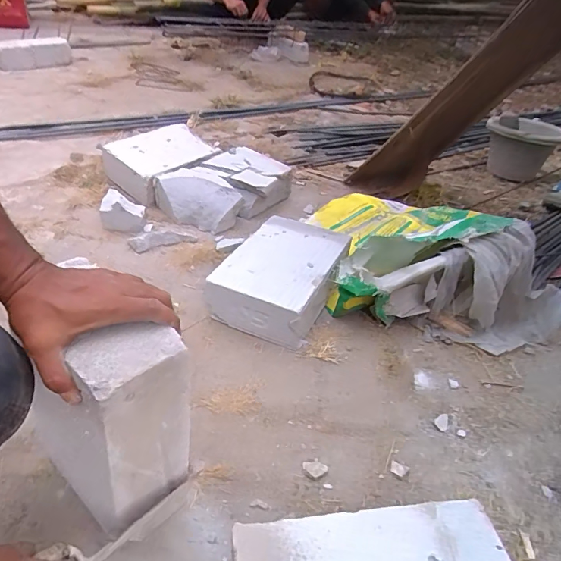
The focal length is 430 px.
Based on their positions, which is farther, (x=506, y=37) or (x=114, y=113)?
(x=114, y=113)

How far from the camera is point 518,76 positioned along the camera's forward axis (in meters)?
1.105

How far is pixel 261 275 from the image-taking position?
2.801 ft

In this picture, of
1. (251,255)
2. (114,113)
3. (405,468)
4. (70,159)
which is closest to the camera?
(405,468)

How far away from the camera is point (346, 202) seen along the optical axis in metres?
1.154

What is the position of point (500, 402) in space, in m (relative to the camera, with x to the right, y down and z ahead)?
(0.390, 0.215, 0.768)

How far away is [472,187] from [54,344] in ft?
4.898

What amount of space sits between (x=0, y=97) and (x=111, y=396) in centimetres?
186.6

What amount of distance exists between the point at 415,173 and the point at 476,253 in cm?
60.8

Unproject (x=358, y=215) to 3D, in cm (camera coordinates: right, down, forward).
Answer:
(20.7, -17.1, 114.5)

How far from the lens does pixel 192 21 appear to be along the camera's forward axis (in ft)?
8.083

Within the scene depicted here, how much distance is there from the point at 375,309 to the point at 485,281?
0.207 metres

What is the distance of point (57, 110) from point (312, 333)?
1487 mm

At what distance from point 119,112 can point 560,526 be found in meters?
1.750

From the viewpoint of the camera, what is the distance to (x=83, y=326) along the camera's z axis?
0.391 metres

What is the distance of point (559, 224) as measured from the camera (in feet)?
4.254

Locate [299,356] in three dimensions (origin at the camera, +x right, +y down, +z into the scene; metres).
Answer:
(0.034, 0.141, 0.805)

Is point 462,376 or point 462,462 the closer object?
point 462,462

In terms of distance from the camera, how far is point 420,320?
0.906 m

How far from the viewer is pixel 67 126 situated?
1508 millimetres

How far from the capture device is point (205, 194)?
45.40 inches

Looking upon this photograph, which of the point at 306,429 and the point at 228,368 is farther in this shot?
the point at 228,368

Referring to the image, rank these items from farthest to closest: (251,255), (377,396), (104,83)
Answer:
1. (104,83)
2. (251,255)
3. (377,396)
